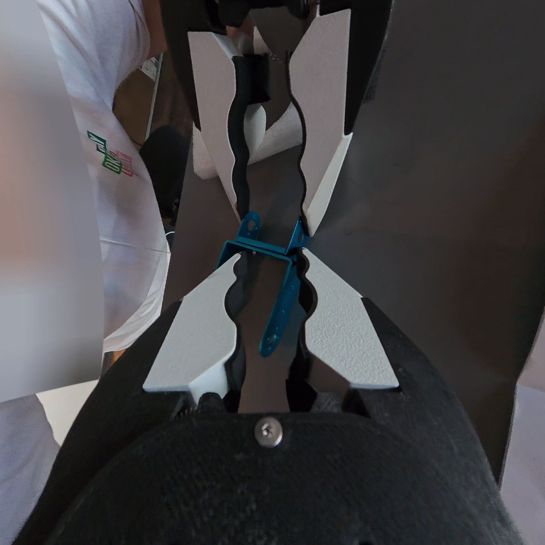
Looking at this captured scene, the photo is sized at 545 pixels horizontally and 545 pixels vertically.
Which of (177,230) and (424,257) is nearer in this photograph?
(424,257)

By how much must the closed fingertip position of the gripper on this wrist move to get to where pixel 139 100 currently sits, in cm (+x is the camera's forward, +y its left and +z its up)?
(209.8, 130.5, 168.4)

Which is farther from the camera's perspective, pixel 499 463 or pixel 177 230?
pixel 177 230

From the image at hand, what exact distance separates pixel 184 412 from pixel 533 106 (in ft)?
0.67

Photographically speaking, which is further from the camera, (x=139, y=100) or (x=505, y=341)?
(x=139, y=100)

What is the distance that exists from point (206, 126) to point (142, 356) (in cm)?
12.2

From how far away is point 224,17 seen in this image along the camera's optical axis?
9.9 centimetres

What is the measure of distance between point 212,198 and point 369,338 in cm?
18.4

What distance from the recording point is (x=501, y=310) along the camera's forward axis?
0.11m

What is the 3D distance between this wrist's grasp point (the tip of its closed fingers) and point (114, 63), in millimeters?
324

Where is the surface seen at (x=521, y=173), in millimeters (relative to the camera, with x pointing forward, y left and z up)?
(113, -124, 49)

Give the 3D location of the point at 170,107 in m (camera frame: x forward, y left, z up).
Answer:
(2.211, 0.984, 1.599)

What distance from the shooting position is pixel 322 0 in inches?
3.34

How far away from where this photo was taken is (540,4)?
11.9 centimetres

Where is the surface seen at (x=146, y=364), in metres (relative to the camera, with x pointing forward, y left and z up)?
(0.069, 0.038, -0.028)

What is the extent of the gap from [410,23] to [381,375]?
21.8 centimetres

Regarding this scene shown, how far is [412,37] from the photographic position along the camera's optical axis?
0.484ft

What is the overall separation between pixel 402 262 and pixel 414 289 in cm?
1.6

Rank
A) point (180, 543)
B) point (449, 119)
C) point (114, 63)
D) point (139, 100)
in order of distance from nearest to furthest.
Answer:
point (180, 543), point (449, 119), point (114, 63), point (139, 100)

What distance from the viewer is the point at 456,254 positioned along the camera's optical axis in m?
0.12

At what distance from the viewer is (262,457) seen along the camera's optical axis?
46mm

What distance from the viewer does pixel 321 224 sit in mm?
159

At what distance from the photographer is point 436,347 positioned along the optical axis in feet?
0.39

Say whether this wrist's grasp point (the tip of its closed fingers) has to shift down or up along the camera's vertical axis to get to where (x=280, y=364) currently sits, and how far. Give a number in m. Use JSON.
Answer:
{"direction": "down", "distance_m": 0.076}

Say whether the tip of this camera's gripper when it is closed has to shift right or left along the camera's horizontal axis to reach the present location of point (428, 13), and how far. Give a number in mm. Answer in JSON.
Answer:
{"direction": "right", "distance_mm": 101}

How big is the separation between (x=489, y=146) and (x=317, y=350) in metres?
0.14

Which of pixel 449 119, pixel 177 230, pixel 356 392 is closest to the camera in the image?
pixel 356 392
